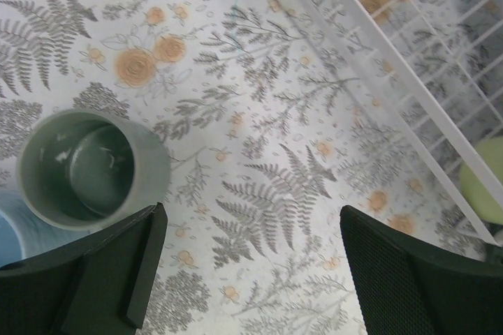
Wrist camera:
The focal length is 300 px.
Question: Wedging a spacer between the crowding blue mug at x=4, y=235 and the ribbed grey mug at x=92, y=167, should it be placed just left or right of the crowding blue mug at x=4, y=235 in the image?
Answer: right

Question: From the camera's view, does putting your hand on the right side of the crowding blue mug at x=4, y=235 and pushing move the crowding blue mug at x=4, y=235 toward the ribbed grey mug at x=92, y=167?
Answer: no

Question: Which of the crowding blue mug at x=4, y=235 or the ribbed grey mug at x=92, y=167 has the larger y coordinate if y increases downward in the image?
Answer: the crowding blue mug

